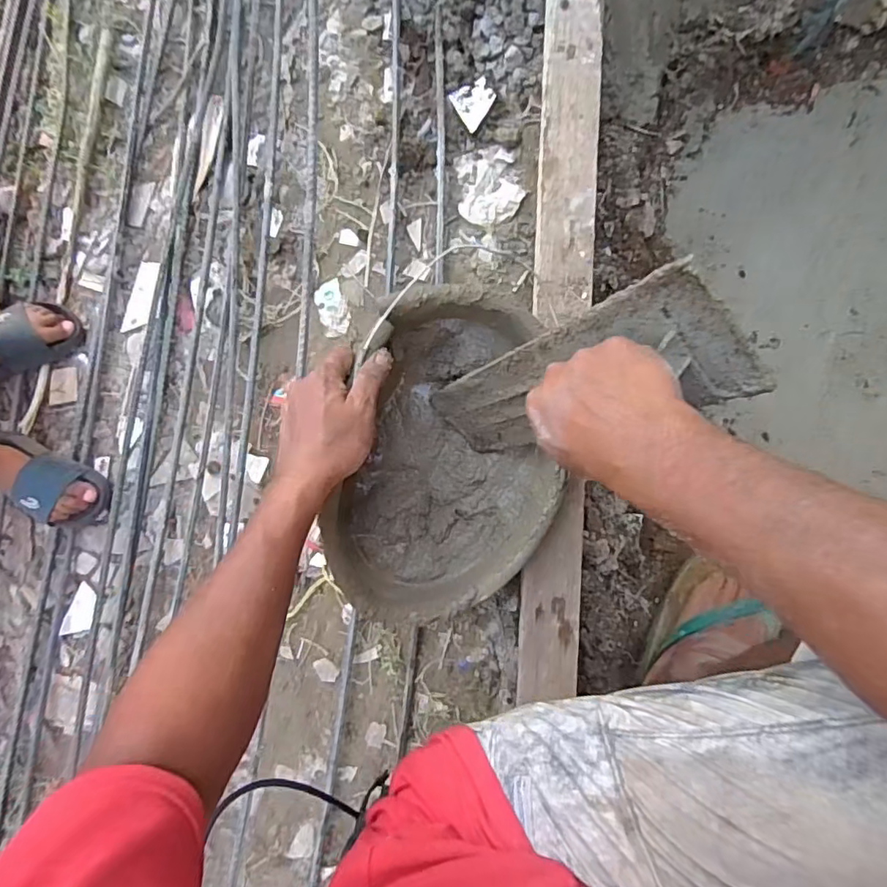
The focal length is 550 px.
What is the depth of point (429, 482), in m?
0.483
